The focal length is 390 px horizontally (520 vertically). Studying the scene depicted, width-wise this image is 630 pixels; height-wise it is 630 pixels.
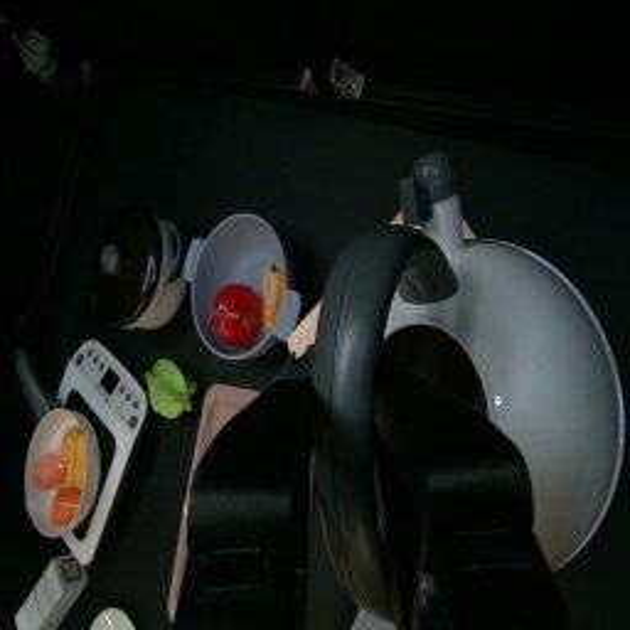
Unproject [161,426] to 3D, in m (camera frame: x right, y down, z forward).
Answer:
(-0.206, 0.113, 0.511)

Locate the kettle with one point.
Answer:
(520, 370)

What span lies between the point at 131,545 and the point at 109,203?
39.5 centimetres

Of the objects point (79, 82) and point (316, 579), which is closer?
point (316, 579)

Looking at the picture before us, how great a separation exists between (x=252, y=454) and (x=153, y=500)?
19.42 inches

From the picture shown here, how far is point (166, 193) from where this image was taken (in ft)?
1.88

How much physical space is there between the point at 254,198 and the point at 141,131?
0.836 ft

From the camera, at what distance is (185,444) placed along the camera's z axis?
1.614 feet

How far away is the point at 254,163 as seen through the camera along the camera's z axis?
1.667 ft

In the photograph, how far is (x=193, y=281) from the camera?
456 millimetres

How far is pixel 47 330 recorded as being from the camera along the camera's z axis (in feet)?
2.13

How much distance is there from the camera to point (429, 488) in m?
0.07

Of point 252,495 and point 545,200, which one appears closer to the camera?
point 252,495

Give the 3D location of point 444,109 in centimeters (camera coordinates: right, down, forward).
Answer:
(12.9, -15.5, 38.9)

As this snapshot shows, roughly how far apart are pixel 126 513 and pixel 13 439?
28.3 cm

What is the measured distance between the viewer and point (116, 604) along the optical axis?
0.50 m

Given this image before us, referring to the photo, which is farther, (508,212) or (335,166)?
(335,166)

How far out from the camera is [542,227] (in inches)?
13.91
